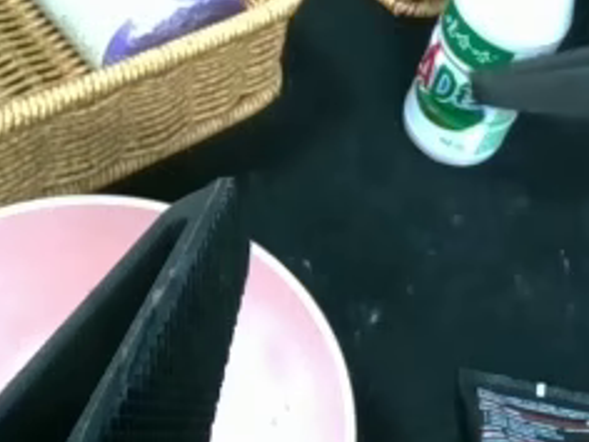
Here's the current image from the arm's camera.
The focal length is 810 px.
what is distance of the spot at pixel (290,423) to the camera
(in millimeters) It's roughly 281 millimeters from the lens.
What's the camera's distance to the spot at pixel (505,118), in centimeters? 35.6 centimeters, roughly.
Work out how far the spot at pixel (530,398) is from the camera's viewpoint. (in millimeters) Around 322 millimeters.
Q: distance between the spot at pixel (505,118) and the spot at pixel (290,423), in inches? Approximately 6.6 inches.
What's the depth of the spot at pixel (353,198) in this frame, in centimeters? It's roughly 36.6 centimeters from the lens.
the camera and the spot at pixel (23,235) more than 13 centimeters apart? Yes.
